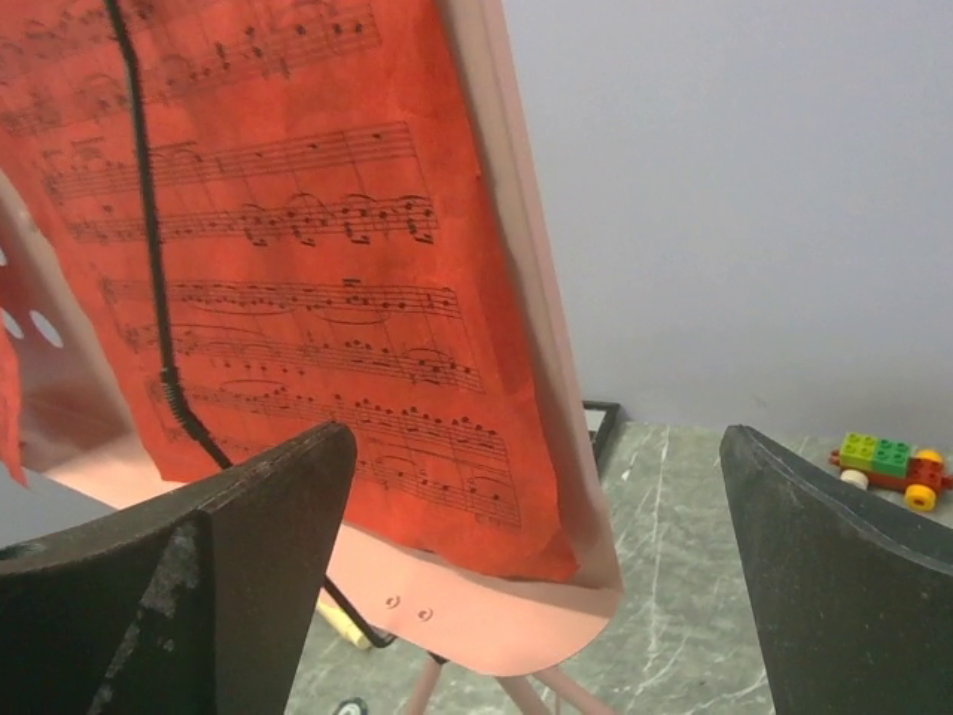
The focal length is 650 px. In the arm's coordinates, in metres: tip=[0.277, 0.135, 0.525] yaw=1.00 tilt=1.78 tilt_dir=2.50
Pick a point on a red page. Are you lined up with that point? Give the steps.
Red page: pixel (347, 319)
Where the gripper would land if lowered vertically: (571, 515)
Error right in the image: about -0.045 m
Error up in the image: about 0.035 m
Image right, in the arm's axes = (cos(yaw), sin(yaw)) = (cos(1.00), sin(1.00)) = (0.540, 0.841)
Image up, in the arm's axes = (-sin(yaw), cos(yaw)) = (-0.841, 0.540)
Move = error right * image right + error up * image up = -0.045 * (0.540, 0.841) + 0.035 * (-0.841, 0.540) = (-0.054, -0.019) m
Target = tip + move = (0.277, 0.135) + (-0.054, -0.019) = (0.223, 0.116) m
Length of the move = sqrt((-0.054)^2 + (-0.019)^2) = 0.057 m
Lined up (within 0.02 m)? 0.057 >= 0.02, so no
